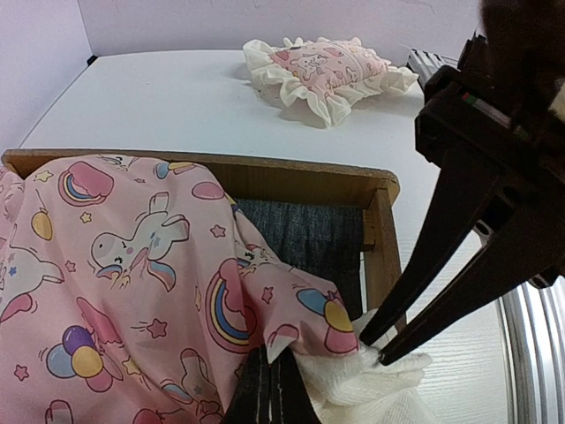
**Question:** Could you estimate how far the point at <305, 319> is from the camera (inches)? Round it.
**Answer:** 3

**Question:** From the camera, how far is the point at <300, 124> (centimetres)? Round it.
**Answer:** 41

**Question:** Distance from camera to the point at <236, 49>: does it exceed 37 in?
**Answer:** no

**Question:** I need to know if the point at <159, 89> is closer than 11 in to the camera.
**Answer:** no

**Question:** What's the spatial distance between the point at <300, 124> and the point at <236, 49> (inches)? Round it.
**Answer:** 12

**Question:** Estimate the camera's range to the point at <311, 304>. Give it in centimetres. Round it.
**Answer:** 9

